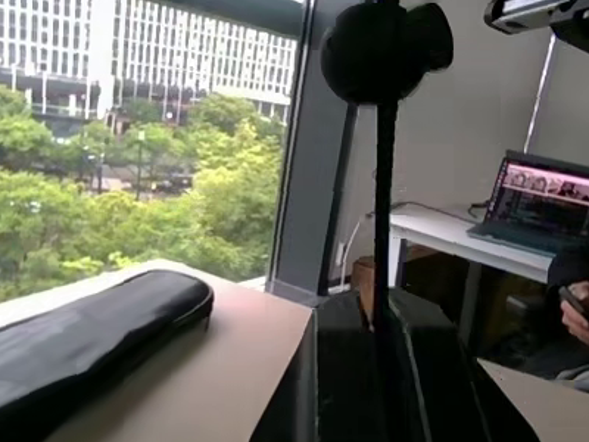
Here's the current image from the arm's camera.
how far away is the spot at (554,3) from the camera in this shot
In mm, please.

roughly 144 millimeters

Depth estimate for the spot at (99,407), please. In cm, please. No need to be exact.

roughly 45 centimeters

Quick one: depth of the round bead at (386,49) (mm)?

roughly 87 millimeters

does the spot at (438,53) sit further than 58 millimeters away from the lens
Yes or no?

yes

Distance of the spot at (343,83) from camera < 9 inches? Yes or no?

yes

